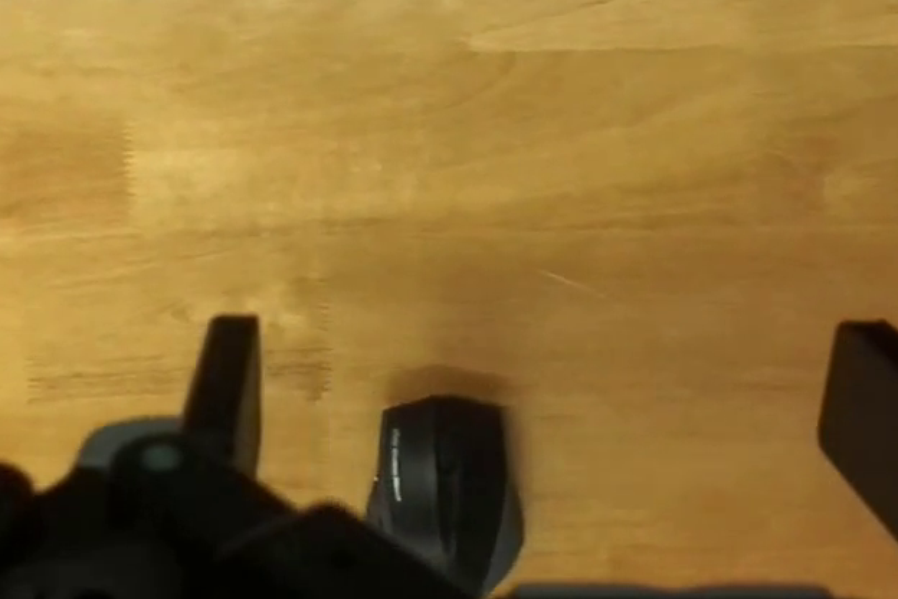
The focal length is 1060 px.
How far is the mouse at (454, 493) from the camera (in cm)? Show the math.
Real size ≈ 6.9 cm
Endpoints: (374, 480), (522, 504)
Size in pixels = √((522 - 374)² + (504 - 480)²) = 150 px
Depth = focal length · real size / size in pixels = 1060 · 6.9 / 150 = 48.8 cm
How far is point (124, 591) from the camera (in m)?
0.114
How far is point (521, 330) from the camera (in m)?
0.467
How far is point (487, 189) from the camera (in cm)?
45.1
